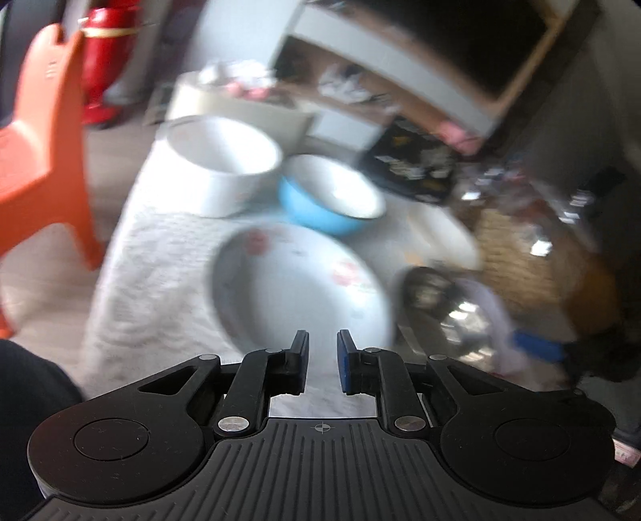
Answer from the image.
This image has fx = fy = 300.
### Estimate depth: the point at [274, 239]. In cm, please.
33.3

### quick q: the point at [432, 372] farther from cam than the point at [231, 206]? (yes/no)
No

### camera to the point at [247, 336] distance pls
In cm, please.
25.5

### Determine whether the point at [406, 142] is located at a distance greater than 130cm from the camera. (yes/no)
No

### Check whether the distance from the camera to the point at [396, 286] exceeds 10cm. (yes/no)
Yes

